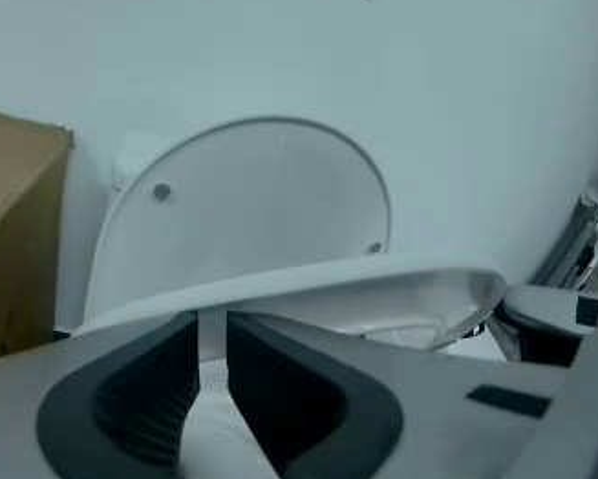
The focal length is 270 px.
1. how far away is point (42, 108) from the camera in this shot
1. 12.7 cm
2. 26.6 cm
2.
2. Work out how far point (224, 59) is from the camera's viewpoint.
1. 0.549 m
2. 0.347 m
2.
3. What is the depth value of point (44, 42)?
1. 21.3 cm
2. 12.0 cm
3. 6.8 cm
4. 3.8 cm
1.
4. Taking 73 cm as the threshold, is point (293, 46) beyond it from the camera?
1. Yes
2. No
2.
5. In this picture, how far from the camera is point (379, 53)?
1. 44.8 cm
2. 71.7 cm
1.
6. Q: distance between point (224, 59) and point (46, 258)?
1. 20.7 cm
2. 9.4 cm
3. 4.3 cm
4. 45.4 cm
4.
